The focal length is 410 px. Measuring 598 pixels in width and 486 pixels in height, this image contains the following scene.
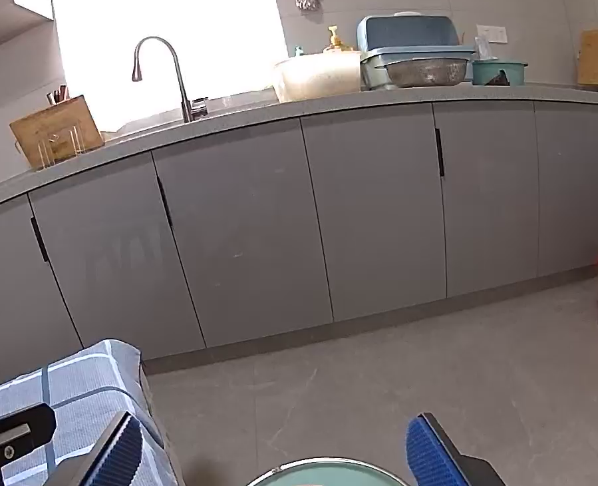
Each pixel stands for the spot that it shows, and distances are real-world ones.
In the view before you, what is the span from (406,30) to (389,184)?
0.693 meters

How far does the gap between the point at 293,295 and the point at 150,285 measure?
1.443 ft

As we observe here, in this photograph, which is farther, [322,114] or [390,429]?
[322,114]

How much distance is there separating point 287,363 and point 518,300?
88.7cm

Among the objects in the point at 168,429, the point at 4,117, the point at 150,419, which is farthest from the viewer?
the point at 4,117

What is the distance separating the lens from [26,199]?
1057mm

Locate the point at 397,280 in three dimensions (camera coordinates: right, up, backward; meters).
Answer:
(0.316, -0.114, -1.290)

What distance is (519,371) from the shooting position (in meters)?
1.015

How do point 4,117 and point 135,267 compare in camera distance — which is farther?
point 4,117

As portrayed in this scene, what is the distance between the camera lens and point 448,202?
1.233 m

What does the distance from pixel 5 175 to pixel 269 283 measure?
53.15 inches

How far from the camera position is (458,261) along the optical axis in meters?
1.297

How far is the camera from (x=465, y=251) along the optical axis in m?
1.291

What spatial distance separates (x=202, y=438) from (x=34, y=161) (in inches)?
50.43

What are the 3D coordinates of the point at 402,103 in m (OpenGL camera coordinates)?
(0.300, 0.411, -1.122)

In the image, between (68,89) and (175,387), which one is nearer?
(175,387)

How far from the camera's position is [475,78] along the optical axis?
131.2 centimetres

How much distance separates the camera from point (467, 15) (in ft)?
5.232

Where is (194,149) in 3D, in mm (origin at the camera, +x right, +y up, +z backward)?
(-283, 265, -1096)

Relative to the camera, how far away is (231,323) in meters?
1.262

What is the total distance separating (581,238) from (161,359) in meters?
1.633

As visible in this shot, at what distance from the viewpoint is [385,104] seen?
44.19 inches

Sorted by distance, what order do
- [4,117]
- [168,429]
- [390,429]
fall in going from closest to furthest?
[390,429], [168,429], [4,117]
